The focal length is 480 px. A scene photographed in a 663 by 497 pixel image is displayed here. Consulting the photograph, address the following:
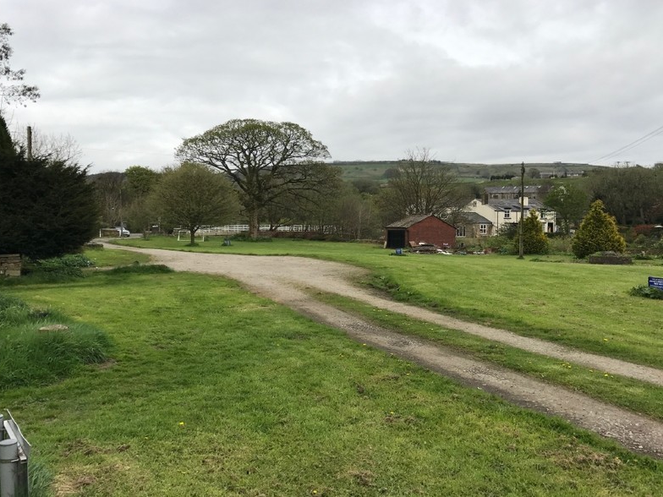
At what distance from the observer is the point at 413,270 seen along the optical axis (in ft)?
65.6

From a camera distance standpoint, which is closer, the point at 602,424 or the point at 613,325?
the point at 602,424

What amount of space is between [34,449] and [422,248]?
135 feet

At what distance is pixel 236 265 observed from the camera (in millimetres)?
22407

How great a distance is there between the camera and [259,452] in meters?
4.62

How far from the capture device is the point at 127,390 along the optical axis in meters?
6.38

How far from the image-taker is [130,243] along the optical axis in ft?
147

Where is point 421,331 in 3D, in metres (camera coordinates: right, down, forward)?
(1.88, 1.73, 10.03)

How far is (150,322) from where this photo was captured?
1040cm

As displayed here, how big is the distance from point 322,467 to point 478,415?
2.20 metres

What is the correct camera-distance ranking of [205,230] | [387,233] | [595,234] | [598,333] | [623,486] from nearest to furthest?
[623,486] < [598,333] < [595,234] < [387,233] < [205,230]

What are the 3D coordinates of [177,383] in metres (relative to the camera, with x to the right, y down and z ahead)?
(-2.13, 1.86, 6.66)

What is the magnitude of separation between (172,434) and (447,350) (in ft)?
17.2

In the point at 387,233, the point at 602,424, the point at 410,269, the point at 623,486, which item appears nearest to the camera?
the point at 623,486

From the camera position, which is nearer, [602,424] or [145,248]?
[602,424]

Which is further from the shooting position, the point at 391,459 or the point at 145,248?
the point at 145,248

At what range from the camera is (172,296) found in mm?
13853

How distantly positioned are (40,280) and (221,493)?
52.0ft

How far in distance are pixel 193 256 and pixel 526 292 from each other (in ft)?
64.2

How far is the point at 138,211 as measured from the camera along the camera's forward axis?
5820 centimetres

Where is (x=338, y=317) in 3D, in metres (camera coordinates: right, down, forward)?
(0.17, 1.63, 11.43)

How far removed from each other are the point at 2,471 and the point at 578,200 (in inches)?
2931

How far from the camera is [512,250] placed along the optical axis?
44.3 m
